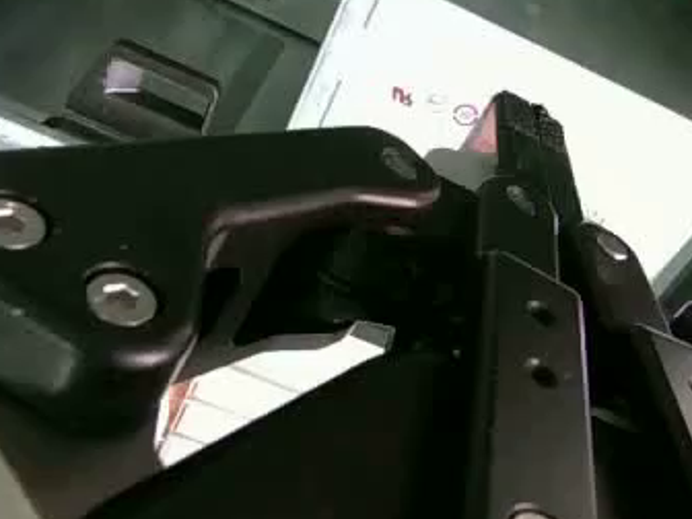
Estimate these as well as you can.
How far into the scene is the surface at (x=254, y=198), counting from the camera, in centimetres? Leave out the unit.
9.3
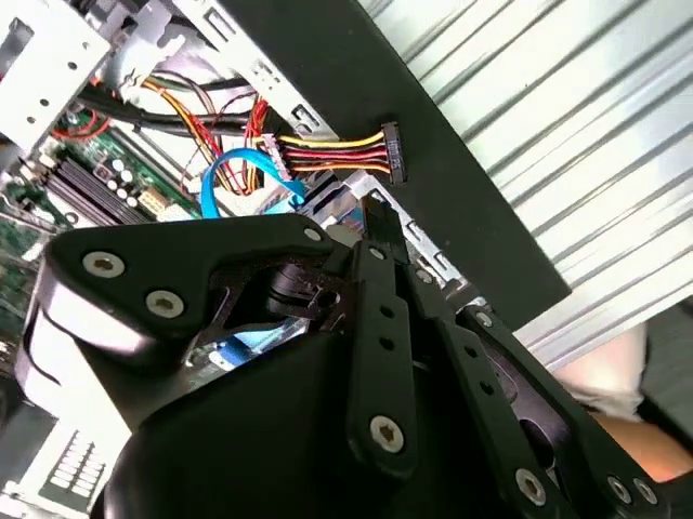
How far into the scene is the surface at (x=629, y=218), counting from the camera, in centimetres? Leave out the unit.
39.0
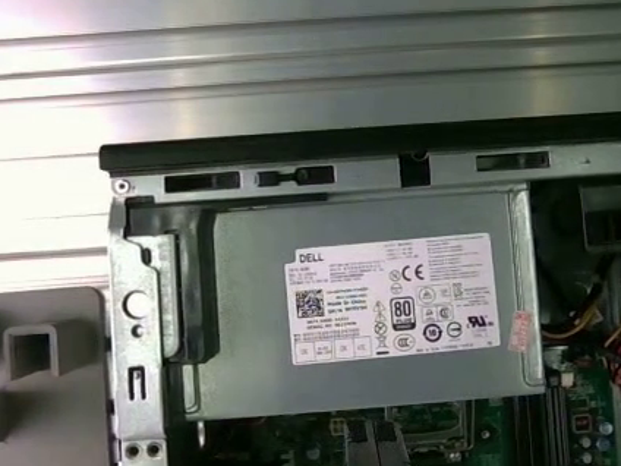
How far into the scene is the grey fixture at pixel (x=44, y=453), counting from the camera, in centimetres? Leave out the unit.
36.8
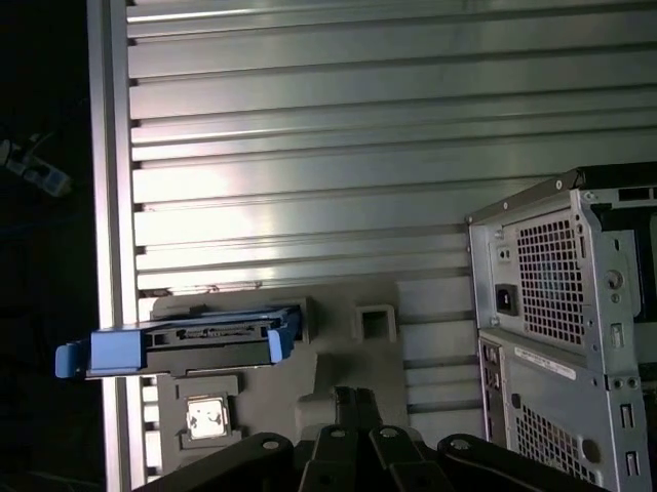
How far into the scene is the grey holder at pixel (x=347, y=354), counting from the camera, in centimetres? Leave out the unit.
35.8
